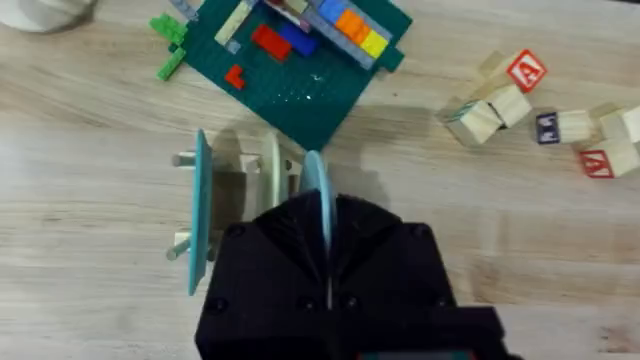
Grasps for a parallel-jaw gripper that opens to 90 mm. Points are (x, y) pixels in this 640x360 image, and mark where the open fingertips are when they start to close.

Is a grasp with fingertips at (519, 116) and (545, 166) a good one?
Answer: No

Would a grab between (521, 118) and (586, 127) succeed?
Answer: Yes

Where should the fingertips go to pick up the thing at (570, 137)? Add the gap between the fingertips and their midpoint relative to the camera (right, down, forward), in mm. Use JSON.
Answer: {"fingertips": [[554, 158], [555, 101]], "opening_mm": 56, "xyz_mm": [226, -44, 358]}

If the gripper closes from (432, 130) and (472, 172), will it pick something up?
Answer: No

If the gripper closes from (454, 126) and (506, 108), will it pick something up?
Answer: No

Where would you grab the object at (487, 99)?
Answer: [[472, 84], [515, 128]]

